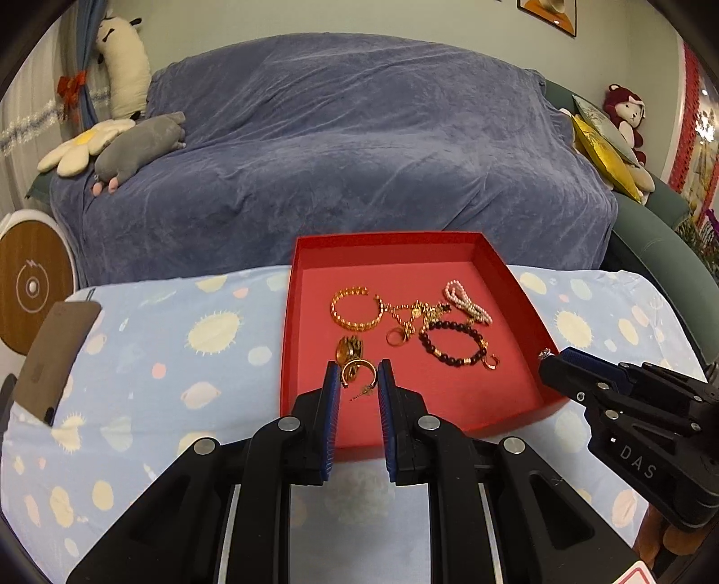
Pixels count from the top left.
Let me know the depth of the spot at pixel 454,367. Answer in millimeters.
256

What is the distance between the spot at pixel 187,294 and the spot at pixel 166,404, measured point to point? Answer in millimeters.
149

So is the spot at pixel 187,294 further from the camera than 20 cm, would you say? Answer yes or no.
Yes

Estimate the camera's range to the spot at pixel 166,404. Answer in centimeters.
20.8

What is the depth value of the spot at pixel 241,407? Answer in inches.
8.6

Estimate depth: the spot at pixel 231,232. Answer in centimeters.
71.3

